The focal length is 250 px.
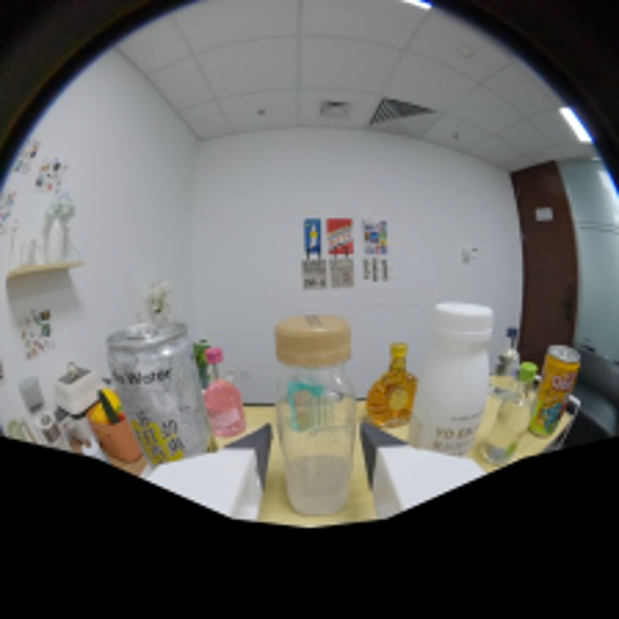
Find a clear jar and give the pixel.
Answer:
[316, 415]

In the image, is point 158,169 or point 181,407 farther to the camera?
point 158,169

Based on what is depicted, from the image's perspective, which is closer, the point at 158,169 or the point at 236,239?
the point at 158,169

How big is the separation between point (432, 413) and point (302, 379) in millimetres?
82

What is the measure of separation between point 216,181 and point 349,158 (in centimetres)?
115.9

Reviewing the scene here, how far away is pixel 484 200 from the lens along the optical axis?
6.098 ft

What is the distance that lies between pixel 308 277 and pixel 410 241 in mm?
944

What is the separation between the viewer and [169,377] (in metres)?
0.101

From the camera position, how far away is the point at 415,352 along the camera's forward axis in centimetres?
206.9

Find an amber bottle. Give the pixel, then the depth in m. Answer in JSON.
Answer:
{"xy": [393, 388], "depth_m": 0.232}

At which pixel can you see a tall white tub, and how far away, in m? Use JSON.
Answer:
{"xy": [457, 382], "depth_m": 0.112}

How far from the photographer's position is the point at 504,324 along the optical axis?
6.881 ft

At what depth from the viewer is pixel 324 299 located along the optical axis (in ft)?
6.409

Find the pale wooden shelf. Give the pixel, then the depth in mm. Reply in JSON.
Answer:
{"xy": [258, 415], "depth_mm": 275}

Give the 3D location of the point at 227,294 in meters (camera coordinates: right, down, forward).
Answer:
(-0.672, -0.139, 1.910)

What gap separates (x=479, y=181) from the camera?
1821mm

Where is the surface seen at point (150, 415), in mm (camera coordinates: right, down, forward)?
(-81, 54, 95)

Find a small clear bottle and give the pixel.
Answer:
(509,413)

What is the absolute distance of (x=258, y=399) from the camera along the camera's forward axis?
2.073 meters

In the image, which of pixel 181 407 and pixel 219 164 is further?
pixel 219 164

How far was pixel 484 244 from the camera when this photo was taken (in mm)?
1936

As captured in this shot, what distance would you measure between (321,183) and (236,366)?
172.0 centimetres

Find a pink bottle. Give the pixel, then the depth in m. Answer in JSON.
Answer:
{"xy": [222, 404], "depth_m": 0.223}
